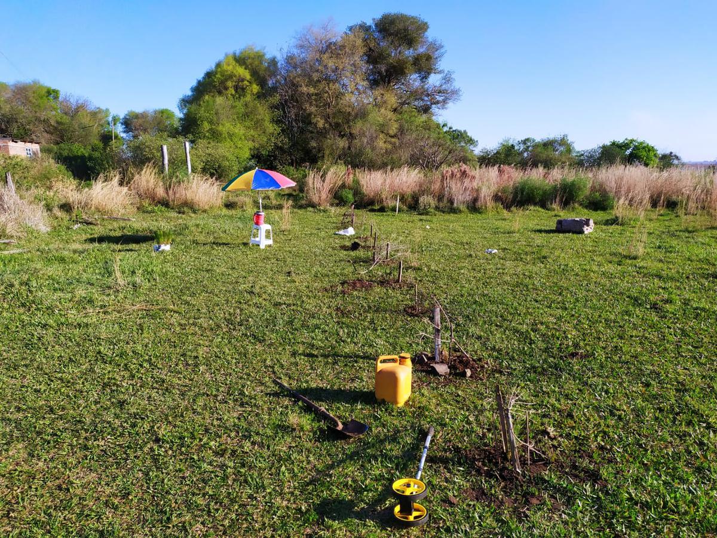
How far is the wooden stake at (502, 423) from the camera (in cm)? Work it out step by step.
Edges: (498, 386), (505, 453)
Physical size ≈ 34.7 cm
Size in pixels = √((505 − 498)² + (453 − 386)²) = 67 px
Focal length ≈ 440 px
Distance = focal length × physical size / size in pixels = 440 × 34.7 / 67 = 227.9 cm
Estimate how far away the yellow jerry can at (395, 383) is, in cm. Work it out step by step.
Edges: (401, 353), (401, 406)
Physical size ≈ 34.1 cm
Size in pixels = 406 − 353 = 53 px
Distance = focal length × physical size / size in pixels = 440 × 34.1 / 53 = 283.1 cm
